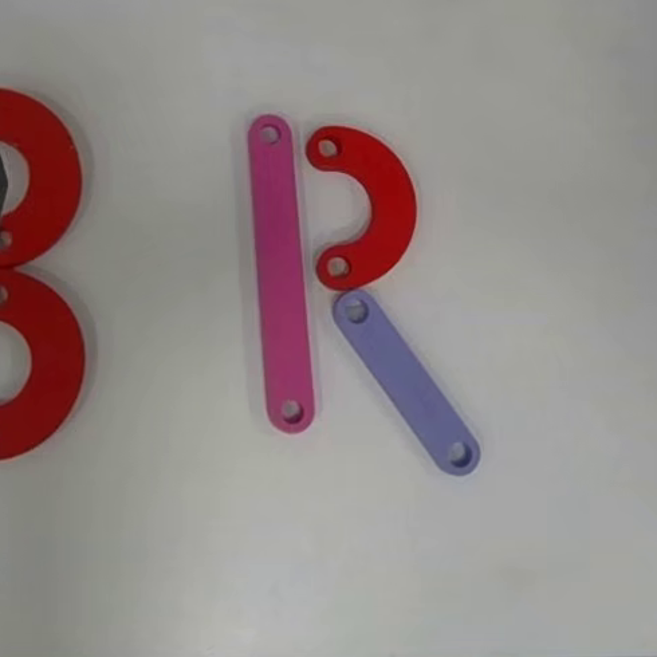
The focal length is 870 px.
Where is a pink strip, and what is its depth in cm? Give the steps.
Location: (280, 268)
Opposite edges: (269, 114), (292, 432)
Size in the image = sqrt((292 - 269)^2 + (432 - 114)^2) = 319 px
Physical size ≈ 13.1 cm
Distance = focal length * physical size / size in the image = 870 * 13.1 / 319 = 35.7 cm
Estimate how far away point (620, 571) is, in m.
0.35
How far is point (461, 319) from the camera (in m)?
0.36
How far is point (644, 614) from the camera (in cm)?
35.2
